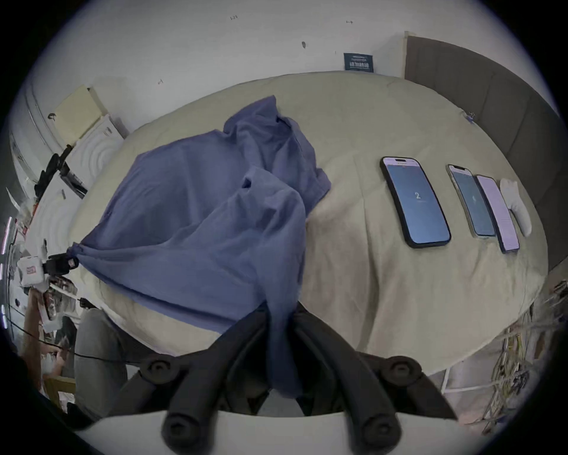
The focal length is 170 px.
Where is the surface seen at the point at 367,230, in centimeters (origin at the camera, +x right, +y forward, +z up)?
(9.4, 17.6, -0.3)

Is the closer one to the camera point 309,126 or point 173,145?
point 309,126

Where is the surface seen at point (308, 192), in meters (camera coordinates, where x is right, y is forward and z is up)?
(0.029, 0.194, 0.041)

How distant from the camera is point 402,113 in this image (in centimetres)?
28.0

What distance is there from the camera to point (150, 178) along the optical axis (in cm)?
28.6

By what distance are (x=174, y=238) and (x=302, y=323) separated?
0.641 ft

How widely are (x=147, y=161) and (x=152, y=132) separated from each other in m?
0.50

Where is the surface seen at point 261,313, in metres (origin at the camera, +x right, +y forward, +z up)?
(-0.013, 0.087, -0.048)

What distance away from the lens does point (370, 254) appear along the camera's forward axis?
16.3 centimetres

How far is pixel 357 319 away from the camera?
136 millimetres

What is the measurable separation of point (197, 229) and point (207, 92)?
114.6cm

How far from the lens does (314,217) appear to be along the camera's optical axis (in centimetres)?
19.6

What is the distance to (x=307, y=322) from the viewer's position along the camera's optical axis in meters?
0.08

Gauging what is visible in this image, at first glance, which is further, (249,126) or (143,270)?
(249,126)

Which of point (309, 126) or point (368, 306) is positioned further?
point (309, 126)

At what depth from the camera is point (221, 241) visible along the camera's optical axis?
17.4cm

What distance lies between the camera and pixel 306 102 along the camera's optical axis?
36.5cm

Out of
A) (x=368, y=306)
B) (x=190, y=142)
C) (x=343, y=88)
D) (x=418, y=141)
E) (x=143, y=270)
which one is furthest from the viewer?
(x=343, y=88)

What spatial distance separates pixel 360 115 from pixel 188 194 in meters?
0.38

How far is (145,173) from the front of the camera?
12.14 inches

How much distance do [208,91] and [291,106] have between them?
0.88 meters

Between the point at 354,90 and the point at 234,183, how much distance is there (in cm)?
50.1

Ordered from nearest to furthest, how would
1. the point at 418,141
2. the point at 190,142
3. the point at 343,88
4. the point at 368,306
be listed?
the point at 368,306
the point at 418,141
the point at 190,142
the point at 343,88
